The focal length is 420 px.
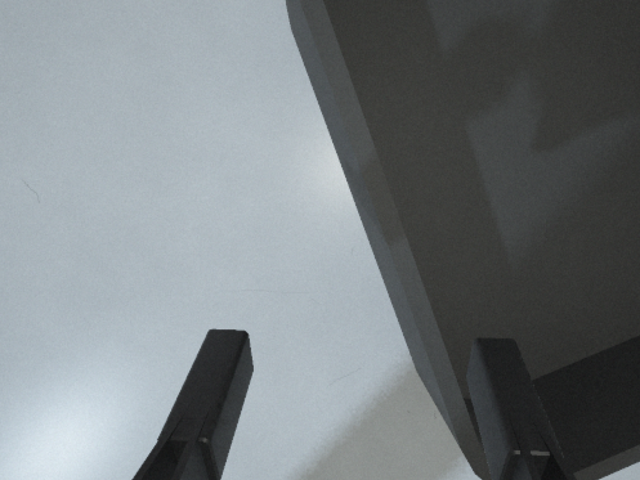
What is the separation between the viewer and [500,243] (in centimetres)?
20.4

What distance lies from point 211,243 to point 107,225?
4.7 centimetres

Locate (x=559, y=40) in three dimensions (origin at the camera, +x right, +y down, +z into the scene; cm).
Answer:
(11.4, -9.5, 18.9)

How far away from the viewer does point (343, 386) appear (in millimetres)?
216

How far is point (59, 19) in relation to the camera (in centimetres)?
18.3

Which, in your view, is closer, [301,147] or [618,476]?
[301,147]

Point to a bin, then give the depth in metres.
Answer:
[551, 153], 0.197 metres

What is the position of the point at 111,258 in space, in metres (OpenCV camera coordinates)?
(-0.095, 0.008, 0.200)

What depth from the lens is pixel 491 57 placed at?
0.189m

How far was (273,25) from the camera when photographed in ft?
0.610

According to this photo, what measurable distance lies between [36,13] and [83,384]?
0.546ft

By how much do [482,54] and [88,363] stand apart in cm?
23.6

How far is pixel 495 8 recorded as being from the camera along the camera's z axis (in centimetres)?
18.5

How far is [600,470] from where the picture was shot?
0.159 m

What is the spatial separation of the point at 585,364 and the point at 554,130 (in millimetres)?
121

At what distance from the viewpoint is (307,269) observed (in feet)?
0.673
